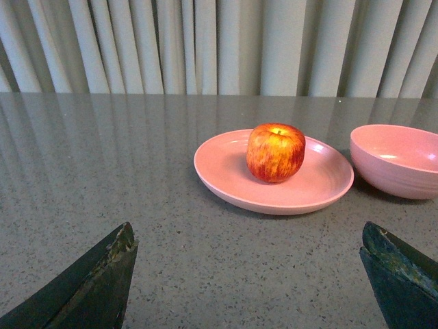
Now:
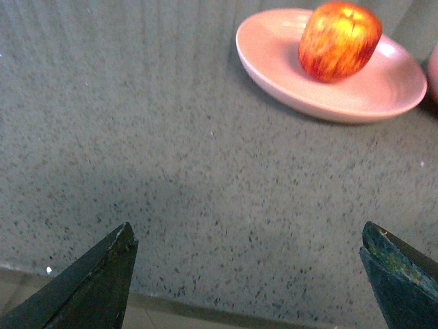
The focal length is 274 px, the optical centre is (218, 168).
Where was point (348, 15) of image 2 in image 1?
[276, 132]
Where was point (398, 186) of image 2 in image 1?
[354, 262]
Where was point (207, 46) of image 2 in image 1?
[172, 170]
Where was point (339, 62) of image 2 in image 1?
[279, 167]
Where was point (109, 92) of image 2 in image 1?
[88, 225]
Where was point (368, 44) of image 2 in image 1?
[296, 150]
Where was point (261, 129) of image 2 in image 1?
[226, 234]
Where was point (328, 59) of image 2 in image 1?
[270, 166]
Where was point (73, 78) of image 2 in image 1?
[55, 218]
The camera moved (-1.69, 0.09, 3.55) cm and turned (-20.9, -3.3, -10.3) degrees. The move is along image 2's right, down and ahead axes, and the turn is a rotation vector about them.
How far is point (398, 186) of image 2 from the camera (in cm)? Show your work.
Match in image 1: (354, 262)
Lens distortion: small
Corrected for the turn = (354, 262) rotated by (20.9, 3.3, 10.3) degrees = (354, 183)
Shift in x = 354 - 398 = -44 px
Pixels from centre = 354 - 218 = 136 px
Depth = (focal length * move right - pixels from centre * move ahead) / shift = (274 * (-1.69) - 136 * 3.55) / (-44) = (-463.06 - 482.8) / (-44) = -945.86 / (-44) = 21.5 cm
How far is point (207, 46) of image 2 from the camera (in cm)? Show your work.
Match in image 1: (172, 170)
Lens distortion: small
Corrected for the turn = (172, 170) rotated by (20.9, 3.3, 10.3) degrees = (195, 59)
Shift in y = 59 - 46 = 13 px
Pixels from centre = 59 - 168 = -109 px
Depth = (focal length * move down - pixels from centre * move ahead) / shift = (274 * 0.09 - (-109) * 3.55) / 13 = (24.66 - (-386.95)) / 13 = 411.61 / 13 = 31.7 cm
